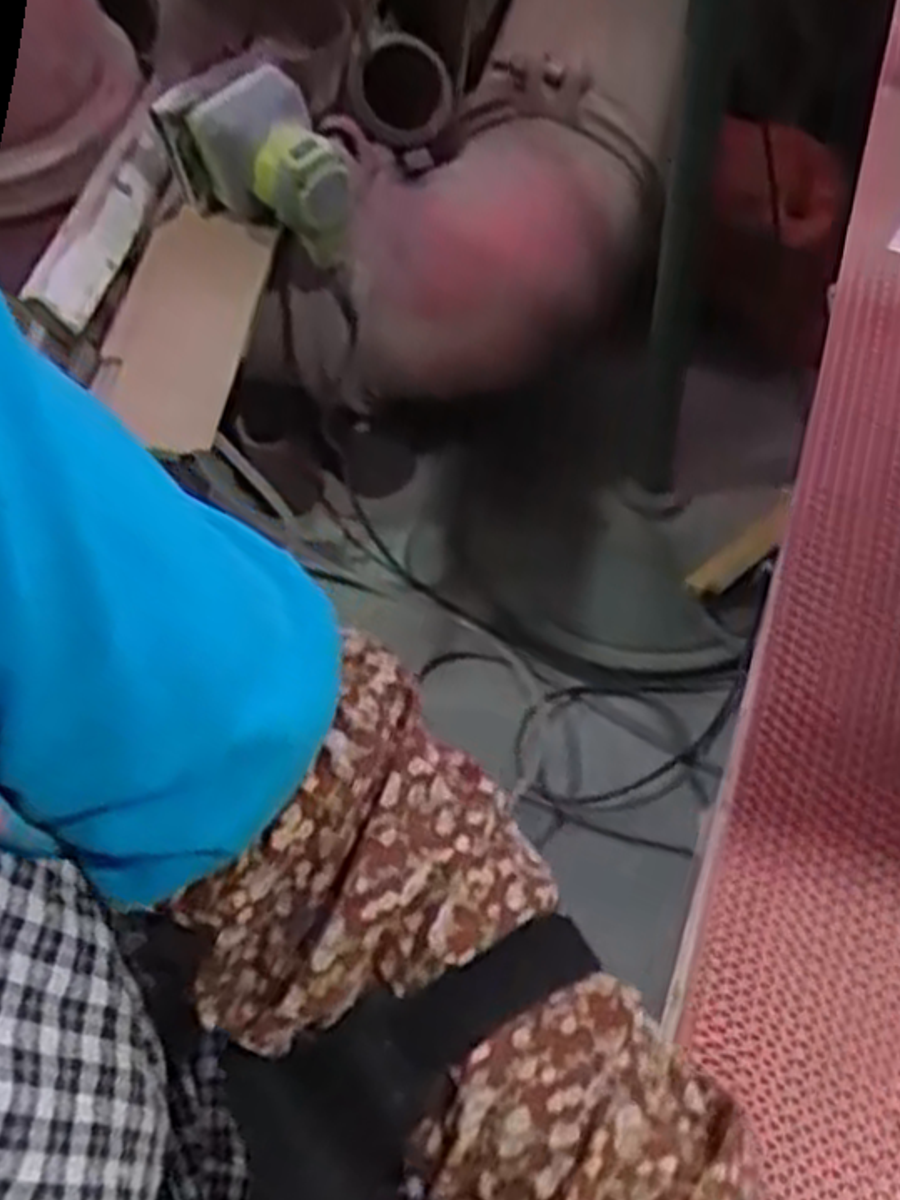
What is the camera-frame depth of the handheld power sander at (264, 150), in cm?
97.4
